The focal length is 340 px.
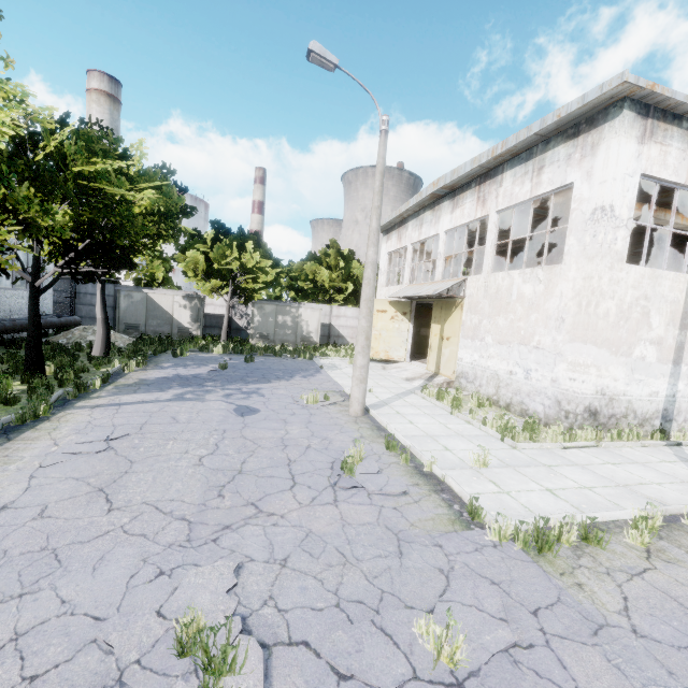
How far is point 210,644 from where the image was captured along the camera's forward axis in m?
3.15

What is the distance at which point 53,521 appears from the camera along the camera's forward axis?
15.2ft

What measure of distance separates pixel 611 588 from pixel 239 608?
4556mm

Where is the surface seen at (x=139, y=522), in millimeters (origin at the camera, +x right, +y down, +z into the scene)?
(-2839, 2482, 4770)

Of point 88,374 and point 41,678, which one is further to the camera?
point 88,374

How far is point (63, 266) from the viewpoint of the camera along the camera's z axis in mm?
11602

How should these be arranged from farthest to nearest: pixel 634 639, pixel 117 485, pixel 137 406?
pixel 137 406, pixel 117 485, pixel 634 639

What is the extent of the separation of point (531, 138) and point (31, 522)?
16.5 metres

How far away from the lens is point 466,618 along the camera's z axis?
144 inches

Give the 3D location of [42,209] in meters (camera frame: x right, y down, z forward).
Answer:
(-7.18, -3.21, 8.19)

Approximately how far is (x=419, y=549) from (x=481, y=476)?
309 cm

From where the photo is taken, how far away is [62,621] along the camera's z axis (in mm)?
3260

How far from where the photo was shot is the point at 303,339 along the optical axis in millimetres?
27469

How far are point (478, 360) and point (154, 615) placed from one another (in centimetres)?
1409

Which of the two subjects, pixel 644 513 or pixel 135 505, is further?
pixel 644 513

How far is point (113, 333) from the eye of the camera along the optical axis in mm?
20688

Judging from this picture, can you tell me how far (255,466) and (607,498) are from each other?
7.00 meters

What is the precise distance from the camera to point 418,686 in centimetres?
298

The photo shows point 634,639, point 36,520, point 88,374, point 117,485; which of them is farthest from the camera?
point 88,374

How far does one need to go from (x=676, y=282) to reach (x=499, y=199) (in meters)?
6.74

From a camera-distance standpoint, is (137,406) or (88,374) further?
(88,374)

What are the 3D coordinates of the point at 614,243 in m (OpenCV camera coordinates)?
(7.93, -2.95, 10.09)

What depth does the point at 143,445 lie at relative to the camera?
7.22 metres
